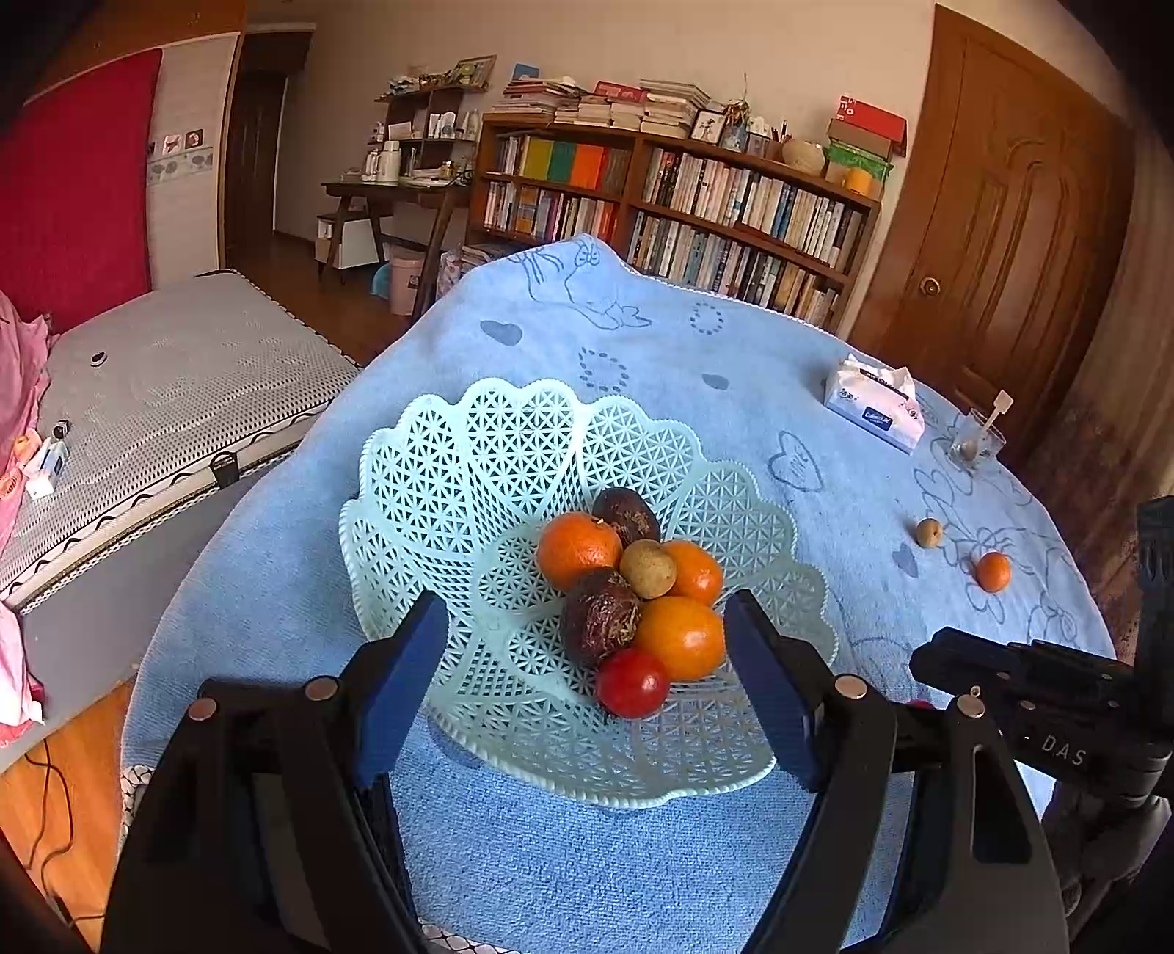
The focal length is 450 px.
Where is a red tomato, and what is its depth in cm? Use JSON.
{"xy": [629, 680], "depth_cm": 15.8}
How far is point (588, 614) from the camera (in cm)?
16.8
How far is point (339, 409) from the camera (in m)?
0.23
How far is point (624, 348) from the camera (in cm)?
43.2
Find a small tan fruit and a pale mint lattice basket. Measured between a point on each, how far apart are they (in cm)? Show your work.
Small tan fruit: pixel (646, 564), depth ≈ 18.7 cm
Pale mint lattice basket: pixel (462, 485), depth ≈ 21.8 cm
Difference in the image plane ≈ 9.2 cm
Depth difference = 21.8 - 18.7 = 3.1 cm
Distance = √(difference in the image plane² + depth difference²) = √(9.2² + 3.1²) = 9.7 cm
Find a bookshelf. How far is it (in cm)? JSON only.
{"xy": [633, 210], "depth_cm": 141.4}
